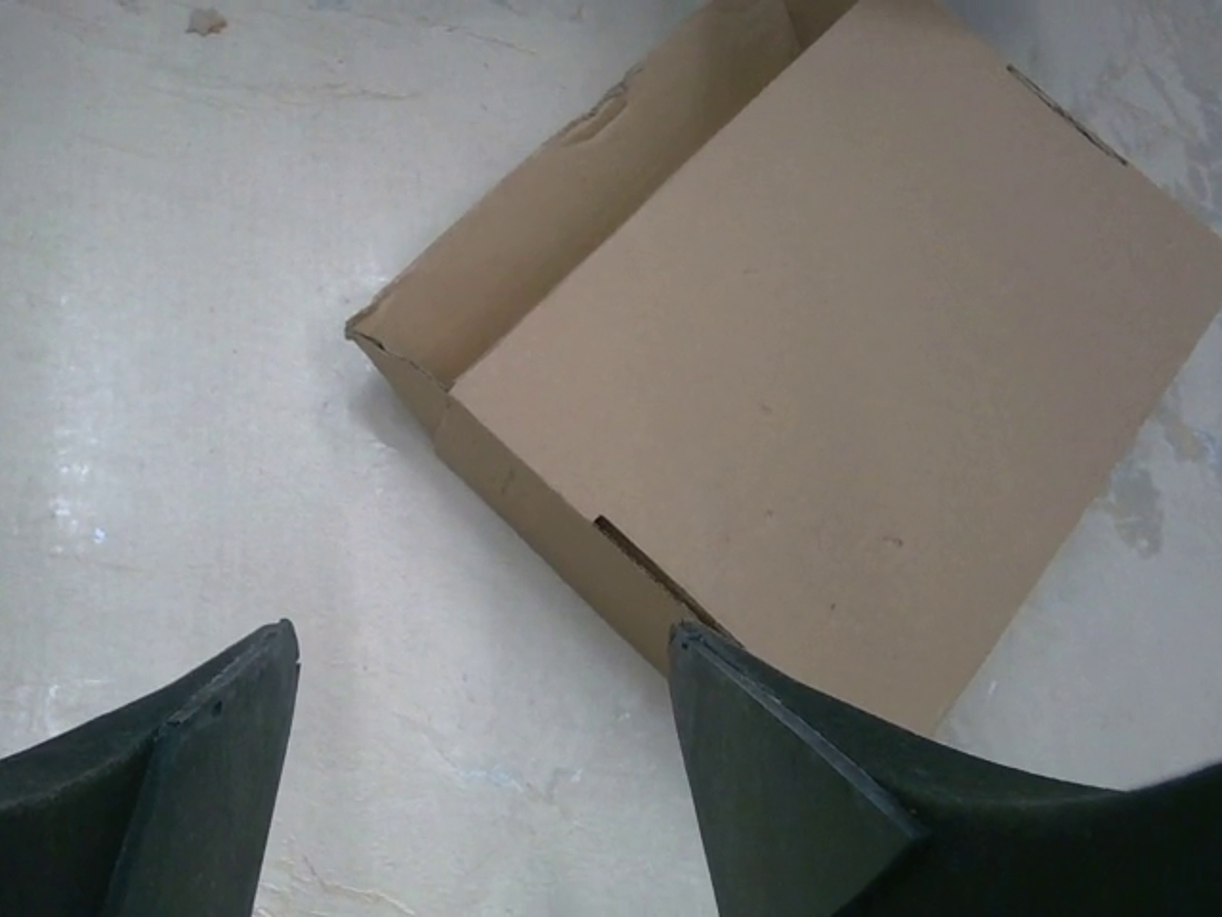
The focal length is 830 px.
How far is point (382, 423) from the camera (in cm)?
31.9
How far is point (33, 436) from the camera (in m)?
0.301
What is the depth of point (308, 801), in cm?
28.0
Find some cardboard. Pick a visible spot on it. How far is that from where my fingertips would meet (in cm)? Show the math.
Where the fingertips would meet: at (484, 617), depth: about 14.8 cm
Cardboard: at (785, 344), depth: about 27.8 cm
Forward = object depth - fingertip depth = 27.8 - 14.8 = 13.0 cm
Right of the fingertips: about 10.0 cm
Down from the fingertips: about -6.8 cm
Distance = sqrt(forward^2 + right^2 + down^2) = sqrt(13.0^2 + 10.0^2 + (-6.8)^2) = 17.8 cm
